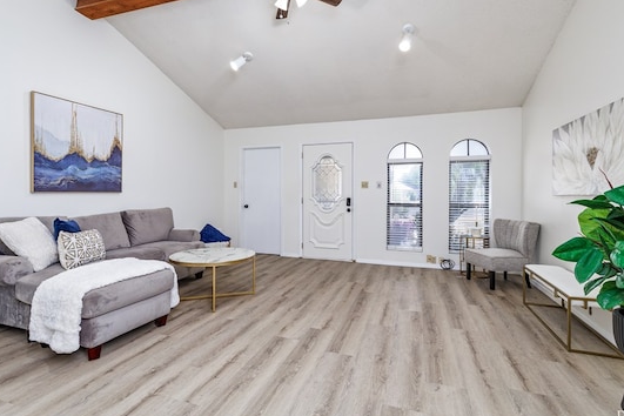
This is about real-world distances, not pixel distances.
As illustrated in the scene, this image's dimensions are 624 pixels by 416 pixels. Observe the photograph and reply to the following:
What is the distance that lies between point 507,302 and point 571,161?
1.52 metres

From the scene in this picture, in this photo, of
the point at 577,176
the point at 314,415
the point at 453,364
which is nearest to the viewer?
the point at 314,415

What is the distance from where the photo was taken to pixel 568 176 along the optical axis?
3170 millimetres

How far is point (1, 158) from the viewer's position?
9.67 feet

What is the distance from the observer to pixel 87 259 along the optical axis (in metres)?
2.94

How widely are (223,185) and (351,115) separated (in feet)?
8.90

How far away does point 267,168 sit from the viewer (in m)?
6.00

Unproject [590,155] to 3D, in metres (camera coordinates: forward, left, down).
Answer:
(2.79, -2.30, -0.44)

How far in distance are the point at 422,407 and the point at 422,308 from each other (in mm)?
1604

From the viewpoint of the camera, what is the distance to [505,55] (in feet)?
12.4

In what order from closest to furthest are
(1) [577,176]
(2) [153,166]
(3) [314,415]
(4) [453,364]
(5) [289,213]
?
(3) [314,415] < (4) [453,364] < (1) [577,176] < (2) [153,166] < (5) [289,213]

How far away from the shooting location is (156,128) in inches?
184

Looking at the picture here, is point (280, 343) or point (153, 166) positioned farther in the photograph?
point (153, 166)

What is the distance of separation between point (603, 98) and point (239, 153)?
5054mm

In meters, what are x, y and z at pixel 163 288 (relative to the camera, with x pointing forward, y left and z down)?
(2.77, 1.24, 0.67)

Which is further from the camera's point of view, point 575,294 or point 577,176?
point 577,176

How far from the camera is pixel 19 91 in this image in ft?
9.99

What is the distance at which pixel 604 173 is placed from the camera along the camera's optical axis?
101 inches

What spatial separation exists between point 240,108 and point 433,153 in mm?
3143

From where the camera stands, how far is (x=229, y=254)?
3.53 metres

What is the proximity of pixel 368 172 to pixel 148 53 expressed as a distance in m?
3.61

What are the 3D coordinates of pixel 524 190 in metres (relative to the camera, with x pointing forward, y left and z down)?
(4.57, -2.88, -0.24)
